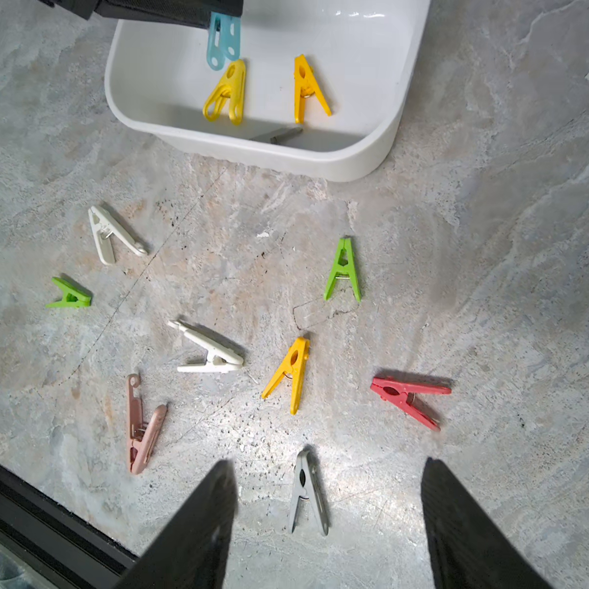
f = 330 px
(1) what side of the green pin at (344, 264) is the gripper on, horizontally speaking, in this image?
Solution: left
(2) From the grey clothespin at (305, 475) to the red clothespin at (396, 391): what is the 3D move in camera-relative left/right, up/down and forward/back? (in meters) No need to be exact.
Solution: right 0.07, up 0.06, back 0.01
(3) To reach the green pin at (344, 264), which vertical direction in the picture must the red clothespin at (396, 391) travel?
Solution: up
